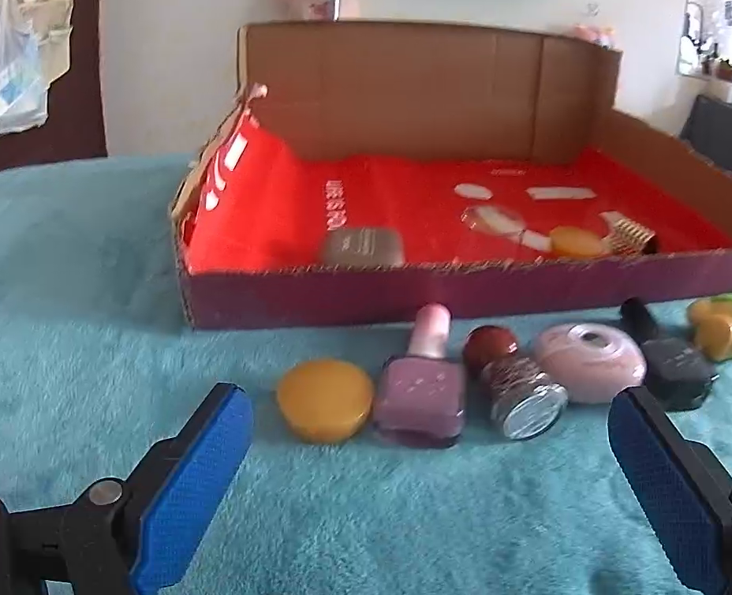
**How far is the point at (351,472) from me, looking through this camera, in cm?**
About 17.3 centimetres.

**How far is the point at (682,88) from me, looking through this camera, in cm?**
About 119.4 centimetres.

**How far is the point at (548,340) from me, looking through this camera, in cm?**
About 20.6 centimetres.

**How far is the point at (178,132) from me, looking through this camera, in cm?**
About 129.7 centimetres.

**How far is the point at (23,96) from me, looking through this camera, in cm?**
About 71.7 centimetres.

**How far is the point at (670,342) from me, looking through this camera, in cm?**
About 20.4 centimetres.

